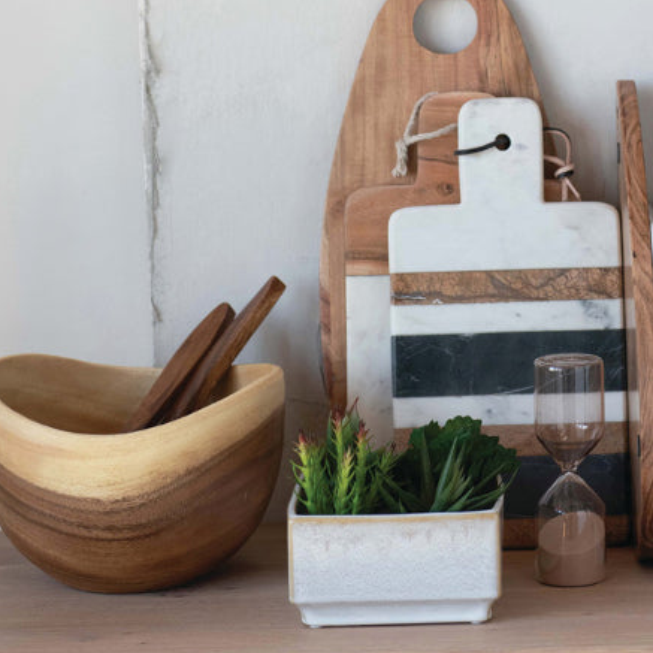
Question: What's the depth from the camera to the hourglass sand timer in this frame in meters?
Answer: 1.34 metres.

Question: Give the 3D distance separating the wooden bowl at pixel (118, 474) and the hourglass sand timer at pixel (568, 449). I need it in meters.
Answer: 0.31 metres.

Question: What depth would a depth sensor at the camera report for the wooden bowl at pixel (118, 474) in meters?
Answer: 1.28 metres.

